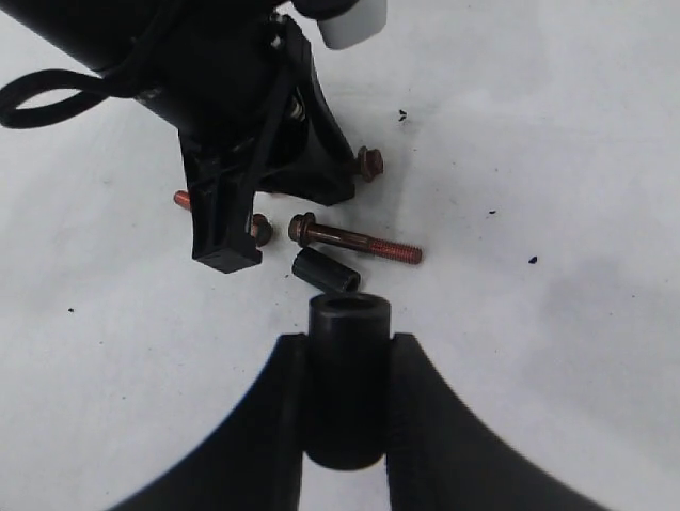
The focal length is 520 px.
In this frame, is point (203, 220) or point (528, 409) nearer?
point (203, 220)

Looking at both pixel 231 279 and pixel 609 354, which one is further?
pixel 231 279

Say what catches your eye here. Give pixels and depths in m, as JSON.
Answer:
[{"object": "black sleeve", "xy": [346, 395], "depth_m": 0.108}]

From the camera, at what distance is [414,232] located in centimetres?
28.3

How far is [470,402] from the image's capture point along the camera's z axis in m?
0.251

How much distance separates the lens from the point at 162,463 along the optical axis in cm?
29.1

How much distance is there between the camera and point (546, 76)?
28.5 cm

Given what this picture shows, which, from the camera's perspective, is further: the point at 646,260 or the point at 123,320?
the point at 123,320

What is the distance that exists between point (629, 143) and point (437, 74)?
11.2 cm

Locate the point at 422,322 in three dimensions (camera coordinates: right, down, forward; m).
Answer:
(0.042, 0.034, 0.268)

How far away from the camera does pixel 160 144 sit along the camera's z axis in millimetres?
356

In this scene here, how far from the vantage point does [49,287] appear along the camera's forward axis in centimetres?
35.0

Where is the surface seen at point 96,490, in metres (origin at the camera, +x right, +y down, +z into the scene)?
(-0.134, 0.129, 0.298)

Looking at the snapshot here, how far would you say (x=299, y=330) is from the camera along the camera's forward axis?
287mm

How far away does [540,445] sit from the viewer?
0.777 ft

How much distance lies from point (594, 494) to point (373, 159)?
18.7 centimetres

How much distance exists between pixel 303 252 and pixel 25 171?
0.246 m

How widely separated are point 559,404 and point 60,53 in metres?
0.432
